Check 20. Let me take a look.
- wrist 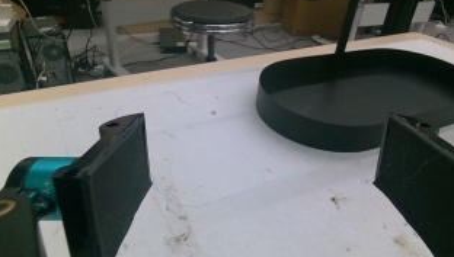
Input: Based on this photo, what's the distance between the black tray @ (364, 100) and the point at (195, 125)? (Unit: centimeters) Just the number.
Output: 21.0
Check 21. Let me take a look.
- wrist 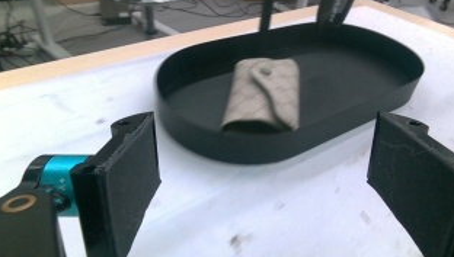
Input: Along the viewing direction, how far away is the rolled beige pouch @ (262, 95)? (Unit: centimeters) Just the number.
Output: 26.7
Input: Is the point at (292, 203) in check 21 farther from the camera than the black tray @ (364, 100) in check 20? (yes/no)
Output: No.
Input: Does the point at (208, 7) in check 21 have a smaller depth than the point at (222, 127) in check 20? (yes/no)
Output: No.
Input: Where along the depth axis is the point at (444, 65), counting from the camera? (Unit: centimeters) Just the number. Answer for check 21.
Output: 40.4
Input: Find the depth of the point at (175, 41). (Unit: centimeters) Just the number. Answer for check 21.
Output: 42.0
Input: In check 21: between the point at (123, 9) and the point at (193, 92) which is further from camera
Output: point at (123, 9)
